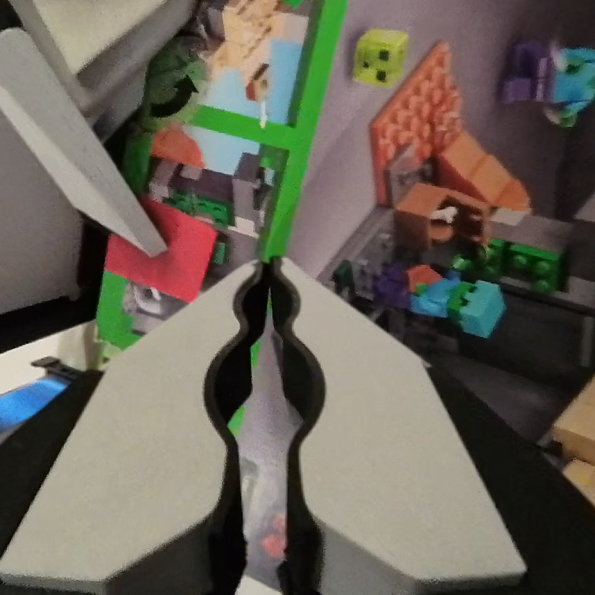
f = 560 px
So how far away from us is pixel (337, 560) in this picture?
1) 6.8cm
2) 4.8cm
3) 9.7cm
1)
Estimate the camera's range to pixel (480, 528).
1) 1.7cm
2) 7.0cm
3) 3.4cm
2)
Please report the distance between the lens and pixel (555, 73).
1) 27.1cm
2) 12.8cm
2)
